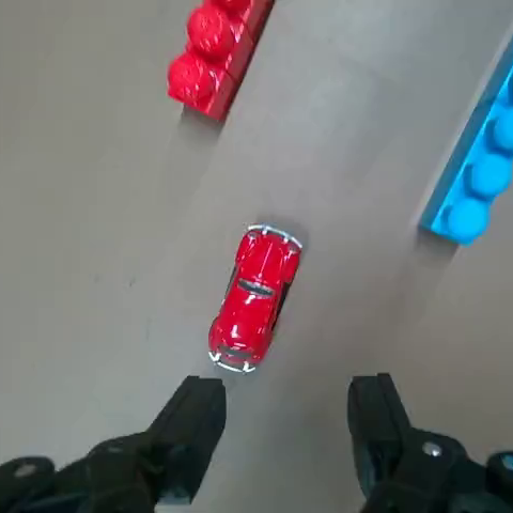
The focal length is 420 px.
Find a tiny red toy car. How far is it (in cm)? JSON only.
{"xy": [269, 253], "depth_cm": 29.8}
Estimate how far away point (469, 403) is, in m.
0.35
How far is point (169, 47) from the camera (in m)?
0.31
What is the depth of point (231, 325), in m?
0.30
